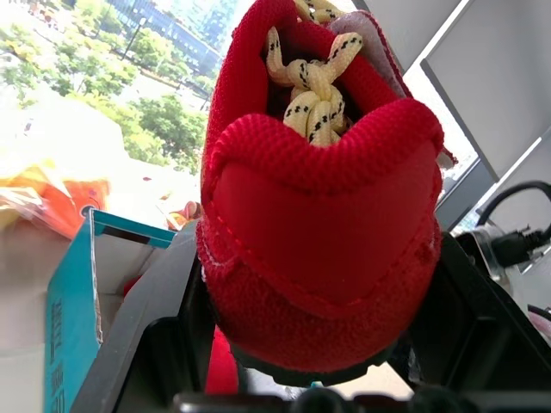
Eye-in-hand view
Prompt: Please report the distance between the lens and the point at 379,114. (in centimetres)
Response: 6.0 centimetres

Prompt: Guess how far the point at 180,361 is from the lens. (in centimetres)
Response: 6.7 centimetres

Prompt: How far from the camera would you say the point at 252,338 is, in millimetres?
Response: 67 millimetres

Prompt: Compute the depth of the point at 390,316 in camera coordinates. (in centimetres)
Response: 6.5 centimetres

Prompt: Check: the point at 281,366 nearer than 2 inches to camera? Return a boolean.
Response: false

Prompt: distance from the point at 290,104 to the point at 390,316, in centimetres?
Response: 4.8 centimetres

